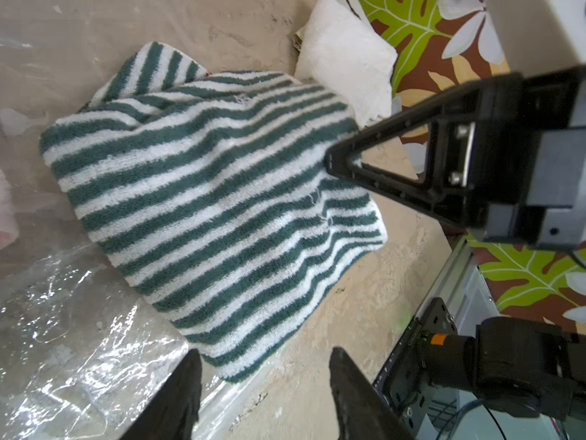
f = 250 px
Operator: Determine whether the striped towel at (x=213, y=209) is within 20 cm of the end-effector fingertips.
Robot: Yes.
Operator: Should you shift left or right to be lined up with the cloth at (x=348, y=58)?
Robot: right
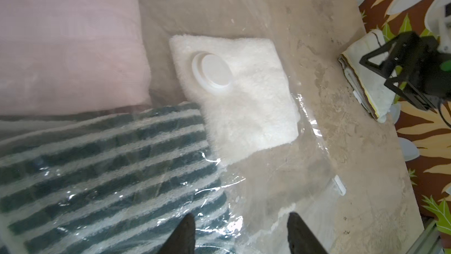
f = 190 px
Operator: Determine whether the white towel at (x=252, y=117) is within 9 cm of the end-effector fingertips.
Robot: No.
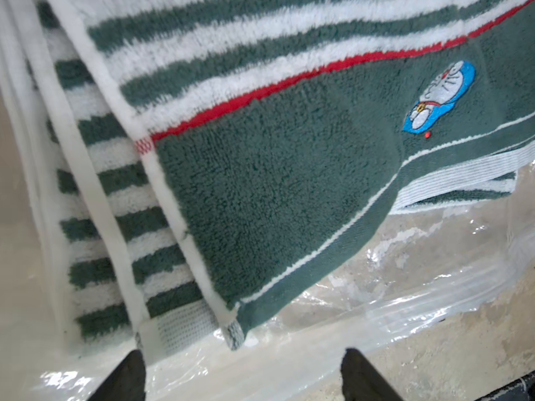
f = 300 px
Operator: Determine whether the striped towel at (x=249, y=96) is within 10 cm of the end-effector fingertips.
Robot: Yes.
